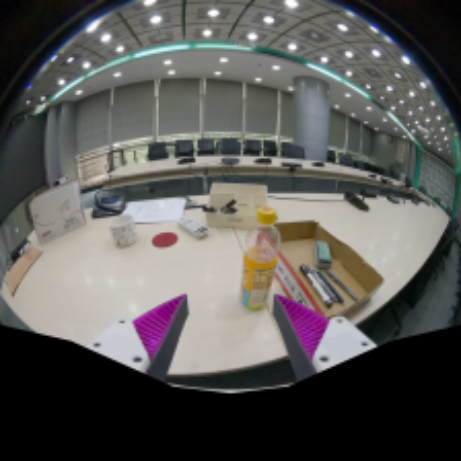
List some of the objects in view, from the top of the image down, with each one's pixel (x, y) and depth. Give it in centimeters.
1. black office chair: [182, 147]; 444.2 cm
2. black office chair: [252, 147]; 525.2 cm
3. black office chair: [204, 147]; 484.8 cm
4. black office chair: [225, 147]; 495.2 cm
5. black office chair: [270, 149]; 573.4 cm
6. black office chair: [157, 151]; 411.3 cm
7. black office chair: [295, 151]; 322.1 cm
8. black office chair: [344, 159]; 326.6 cm
9. black desk telephone: [103, 206]; 72.6 cm
10. white paper sheet: [149, 210]; 74.6 cm
11. white patterned cup: [122, 227]; 49.0 cm
12. white remote control: [196, 229]; 58.5 cm
13. red round coaster: [165, 239]; 57.0 cm
14. orange juice bottle: [260, 260]; 28.1 cm
15. brown cardboard box: [359, 274]; 39.0 cm

